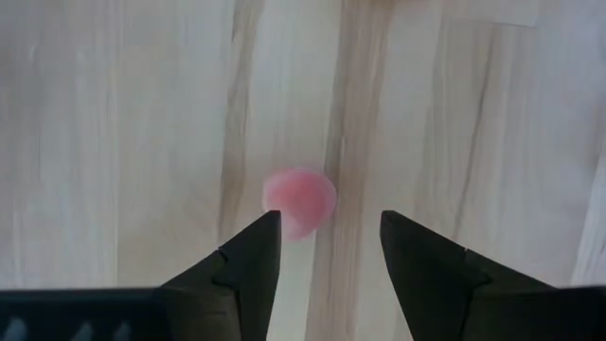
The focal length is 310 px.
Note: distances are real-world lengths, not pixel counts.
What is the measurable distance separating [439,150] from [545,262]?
0.086 meters

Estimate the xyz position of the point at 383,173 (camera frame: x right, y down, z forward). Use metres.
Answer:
(0.038, 0.000, 0.148)

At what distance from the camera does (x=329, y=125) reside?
143 millimetres

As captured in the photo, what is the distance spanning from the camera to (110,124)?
0.450ft

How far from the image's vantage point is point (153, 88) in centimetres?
13.7

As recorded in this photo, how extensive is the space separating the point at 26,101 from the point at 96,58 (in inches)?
1.44

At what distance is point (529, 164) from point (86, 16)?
0.714 feet

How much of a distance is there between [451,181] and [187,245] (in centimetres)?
13.2

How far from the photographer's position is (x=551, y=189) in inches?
6.08

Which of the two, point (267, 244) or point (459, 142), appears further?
point (459, 142)

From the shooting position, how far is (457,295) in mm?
62

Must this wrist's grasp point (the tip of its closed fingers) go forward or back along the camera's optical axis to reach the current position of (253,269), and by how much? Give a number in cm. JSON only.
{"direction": "back", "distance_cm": 4.1}

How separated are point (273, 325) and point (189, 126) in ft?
0.347

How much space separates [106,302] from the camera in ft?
0.113

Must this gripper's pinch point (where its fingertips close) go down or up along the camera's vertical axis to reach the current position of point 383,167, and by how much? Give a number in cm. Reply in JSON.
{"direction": "up", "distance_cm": 2.2}

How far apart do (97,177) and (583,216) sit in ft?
0.794

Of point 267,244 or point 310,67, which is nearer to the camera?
point 267,244

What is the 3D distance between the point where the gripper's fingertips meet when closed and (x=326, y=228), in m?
0.041

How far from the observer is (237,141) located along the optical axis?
5.58 inches

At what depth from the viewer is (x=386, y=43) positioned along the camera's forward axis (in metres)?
0.140

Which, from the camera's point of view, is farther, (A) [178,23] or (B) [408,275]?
(A) [178,23]

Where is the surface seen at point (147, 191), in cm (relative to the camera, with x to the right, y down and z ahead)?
(-7.4, 0.9, 14.2)

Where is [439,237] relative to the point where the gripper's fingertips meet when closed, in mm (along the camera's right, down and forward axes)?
(26, -2, -27)

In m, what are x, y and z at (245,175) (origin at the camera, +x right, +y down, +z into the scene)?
(-0.028, 0.001, 0.144)

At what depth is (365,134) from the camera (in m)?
0.145
